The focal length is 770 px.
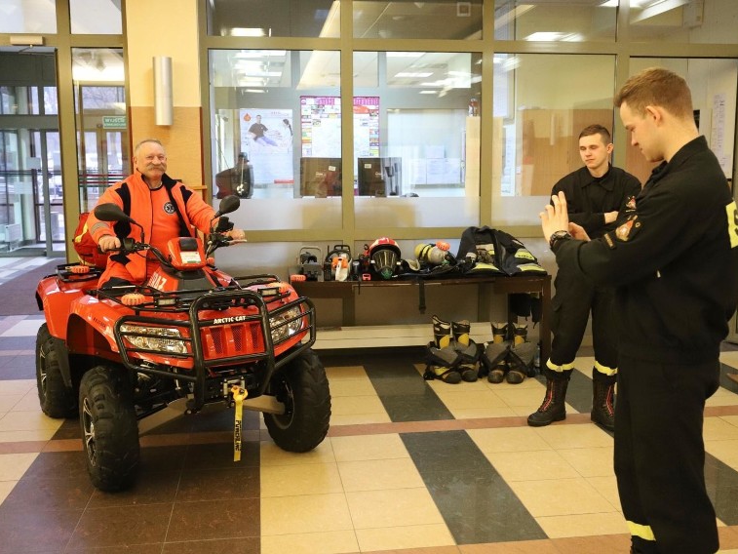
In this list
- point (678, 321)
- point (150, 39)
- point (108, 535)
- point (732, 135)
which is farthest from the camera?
point (732, 135)

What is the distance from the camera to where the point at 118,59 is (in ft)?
18.5

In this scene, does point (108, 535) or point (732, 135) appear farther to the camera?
point (732, 135)

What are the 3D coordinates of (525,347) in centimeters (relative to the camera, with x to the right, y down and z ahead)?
(108, 49, 527)

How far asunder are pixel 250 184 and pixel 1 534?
3.24m

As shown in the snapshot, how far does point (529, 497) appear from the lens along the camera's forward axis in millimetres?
3293

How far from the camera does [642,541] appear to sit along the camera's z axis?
86.1 inches

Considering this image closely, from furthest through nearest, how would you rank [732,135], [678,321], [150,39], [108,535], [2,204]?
[2,204], [732,135], [150,39], [108,535], [678,321]

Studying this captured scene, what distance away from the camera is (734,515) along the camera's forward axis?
3116 millimetres

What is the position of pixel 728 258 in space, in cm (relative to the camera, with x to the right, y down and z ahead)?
(94, -5, 201)

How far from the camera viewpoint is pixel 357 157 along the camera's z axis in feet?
19.1

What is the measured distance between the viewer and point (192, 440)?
402 cm

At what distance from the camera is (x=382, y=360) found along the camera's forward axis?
18.8ft

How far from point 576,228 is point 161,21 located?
151 inches

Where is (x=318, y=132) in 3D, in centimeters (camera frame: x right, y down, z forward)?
(-38, -108, 573)

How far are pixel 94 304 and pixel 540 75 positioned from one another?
398cm

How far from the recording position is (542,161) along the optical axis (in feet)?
19.8

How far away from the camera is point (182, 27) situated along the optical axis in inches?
207

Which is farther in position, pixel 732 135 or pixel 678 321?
pixel 732 135

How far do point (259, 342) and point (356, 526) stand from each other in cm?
85

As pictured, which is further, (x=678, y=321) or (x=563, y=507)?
(x=563, y=507)

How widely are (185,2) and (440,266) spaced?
2.53 meters

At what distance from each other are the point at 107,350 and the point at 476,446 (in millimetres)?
1885
